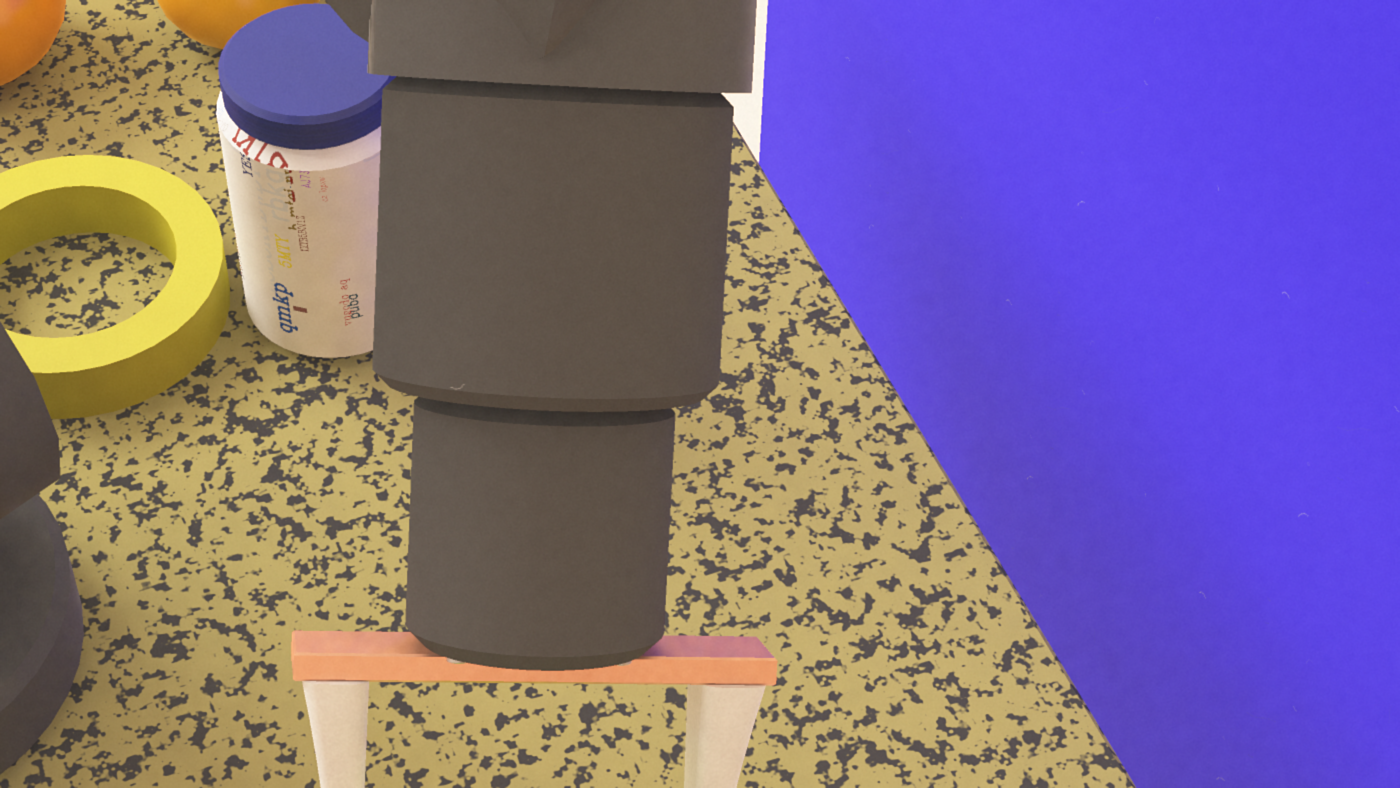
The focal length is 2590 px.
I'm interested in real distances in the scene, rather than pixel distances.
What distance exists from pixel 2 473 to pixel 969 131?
54.6 centimetres

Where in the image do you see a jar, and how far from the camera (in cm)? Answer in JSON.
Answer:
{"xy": [304, 176], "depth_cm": 85.0}

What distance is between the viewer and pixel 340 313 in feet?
2.950

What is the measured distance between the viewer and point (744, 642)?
0.563 m

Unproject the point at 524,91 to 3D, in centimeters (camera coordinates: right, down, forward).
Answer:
(-3.4, -5.9, 50.1)

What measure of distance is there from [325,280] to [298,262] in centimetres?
1.2

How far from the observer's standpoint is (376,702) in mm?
825

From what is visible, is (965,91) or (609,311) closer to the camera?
(609,311)

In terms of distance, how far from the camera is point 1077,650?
1.210 metres

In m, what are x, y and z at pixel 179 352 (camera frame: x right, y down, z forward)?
(-0.182, -0.015, 0.906)

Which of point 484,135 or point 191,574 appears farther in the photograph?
point 191,574

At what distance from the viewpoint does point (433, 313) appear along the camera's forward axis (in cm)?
51.2

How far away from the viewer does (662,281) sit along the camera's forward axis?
51.3 cm

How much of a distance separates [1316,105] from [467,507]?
0.454 metres

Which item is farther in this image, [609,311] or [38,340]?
[38,340]

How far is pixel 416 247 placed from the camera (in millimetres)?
514

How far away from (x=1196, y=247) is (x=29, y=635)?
459 millimetres

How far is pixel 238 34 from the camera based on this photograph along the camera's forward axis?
0.862m
